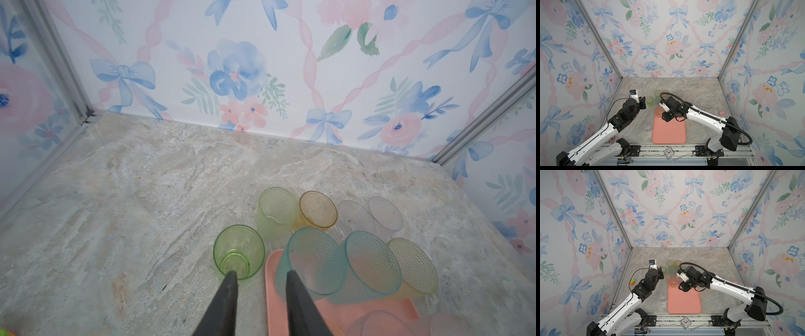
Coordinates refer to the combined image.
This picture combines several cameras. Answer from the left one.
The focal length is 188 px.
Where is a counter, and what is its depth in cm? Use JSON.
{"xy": [130, 203], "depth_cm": 36.1}
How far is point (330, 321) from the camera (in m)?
0.299
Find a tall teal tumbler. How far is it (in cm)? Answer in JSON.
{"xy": [316, 260], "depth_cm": 24.0}
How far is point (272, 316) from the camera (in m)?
0.289
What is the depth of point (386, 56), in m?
0.484
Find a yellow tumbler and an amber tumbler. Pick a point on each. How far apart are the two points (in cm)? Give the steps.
Yellow tumbler: at (413, 269), depth ≈ 28.4 cm
Amber tumbler: at (317, 209), depth ≈ 37.4 cm
Offset in the image plane ≈ 13.7 cm
Depth offset = 37.4 − 28.4 = 9.0 cm
Total distance = √(offset in the image plane² + depth offset²) = √(13.7² + 9.0²) = 16.4 cm
